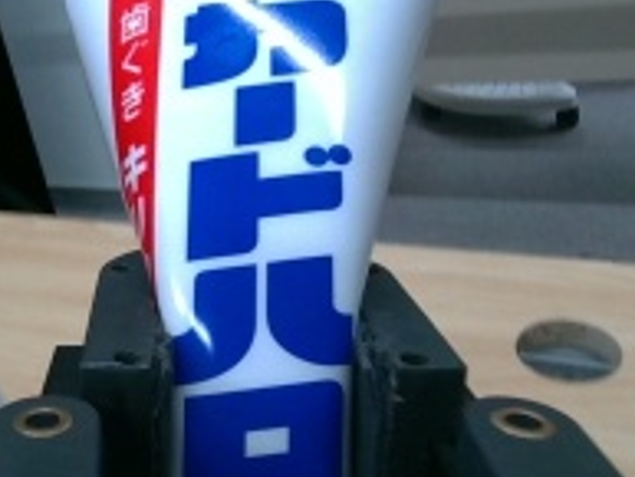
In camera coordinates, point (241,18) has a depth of 8 centimetres.
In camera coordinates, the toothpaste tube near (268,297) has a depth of 8 centimetres.
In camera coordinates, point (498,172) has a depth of 168 centimetres.
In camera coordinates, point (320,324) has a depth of 8 centimetres.
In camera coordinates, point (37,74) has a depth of 161 centimetres.
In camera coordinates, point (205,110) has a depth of 8 centimetres.
